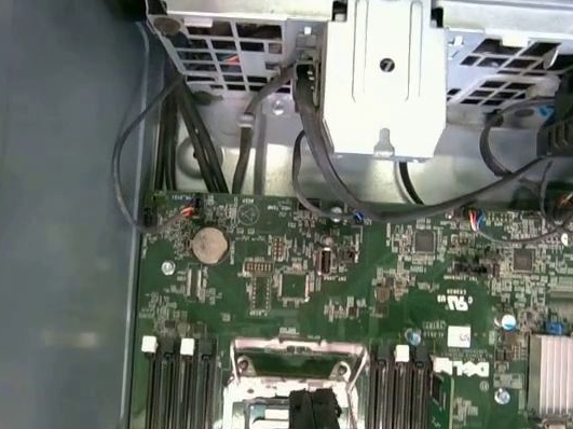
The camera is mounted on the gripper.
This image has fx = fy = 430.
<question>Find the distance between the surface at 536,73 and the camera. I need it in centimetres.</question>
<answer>around 21.1 centimetres</answer>
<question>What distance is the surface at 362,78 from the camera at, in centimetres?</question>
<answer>around 16.9 centimetres</answer>
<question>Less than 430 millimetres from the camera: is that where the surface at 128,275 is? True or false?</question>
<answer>true</answer>
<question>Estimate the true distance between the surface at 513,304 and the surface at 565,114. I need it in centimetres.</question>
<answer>around 11.1 centimetres</answer>
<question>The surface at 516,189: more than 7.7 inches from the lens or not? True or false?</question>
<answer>true</answer>
